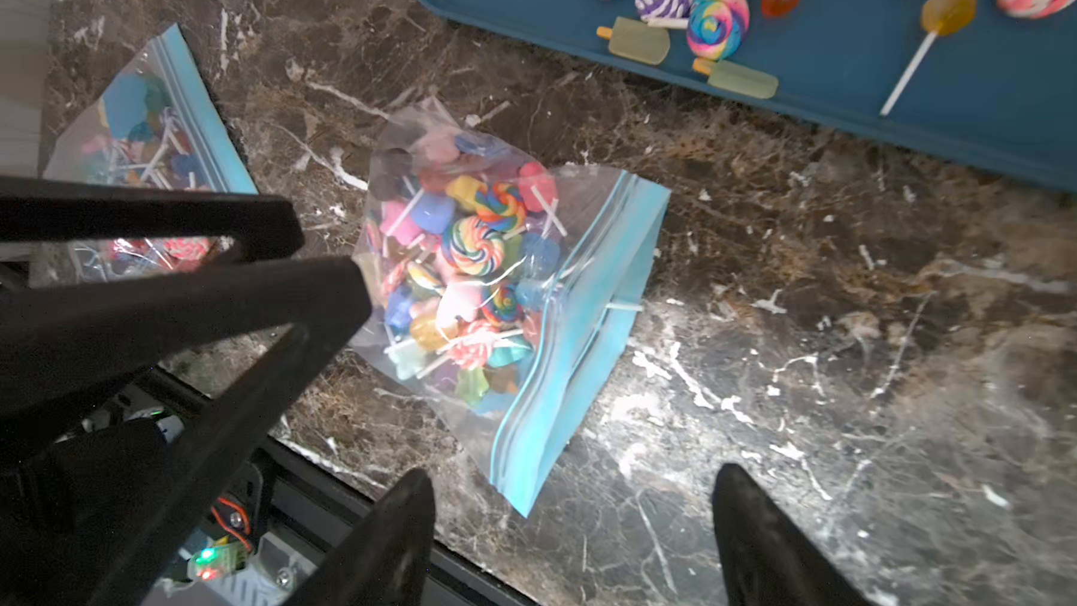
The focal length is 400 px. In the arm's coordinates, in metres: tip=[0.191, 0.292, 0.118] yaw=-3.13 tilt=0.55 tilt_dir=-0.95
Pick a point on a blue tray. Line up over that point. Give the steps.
Blue tray: pixel (1024, 99)
Going straight down, the gripper lands at: (647, 364)
Offset right in the picture ≈ 0.136 m
Offset up in the picture ≈ 0.103 m
Picture right, in the arm's axes = (cos(yaw), sin(yaw)) = (cos(-3.13), sin(-3.13)) = (-1.000, -0.012)
Picture up, in the arm's axes = (-sin(yaw), cos(yaw)) = (0.012, -1.000)
Move = offset right · picture right + offset up · picture up = 0.136 · (-1.000, -0.012) + 0.103 · (0.012, -1.000) = (-0.135, -0.105) m
Goal = tip + move = (0.191, 0.292) + (-0.135, -0.105) = (0.056, 0.187) m
Distance to move = √((-0.135)² + (-0.105)²) = 0.171 m
Already lined up (within 0.02 m)? 0.171 ≥ 0.02, so no
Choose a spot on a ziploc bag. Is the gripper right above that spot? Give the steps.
Ziploc bag: pixel (501, 249)
Going straight down, the gripper lands at: (647, 364)
Offset right in the picture ≈ -0.066 m
Offset up in the picture ≈ 0.052 m
Picture right, in the arm's axes = (cos(yaw), sin(yaw)) = (cos(-3.13), sin(-3.13)) = (-1.000, -0.012)
Picture up, in the arm's axes = (-sin(yaw), cos(yaw)) = (0.012, -1.000)
Move = offset right · picture right + offset up · picture up = -0.066 · (-1.000, -0.012) + 0.052 · (0.012, -1.000) = (0.067, -0.051) m
Goal = tip + move = (0.191, 0.292) + (0.067, -0.051) = (0.258, 0.241) m
Distance to move = √(0.067² + (-0.051)²) = 0.084 m
Lined up (within 0.02 m)? 0.084 ≥ 0.02, so no
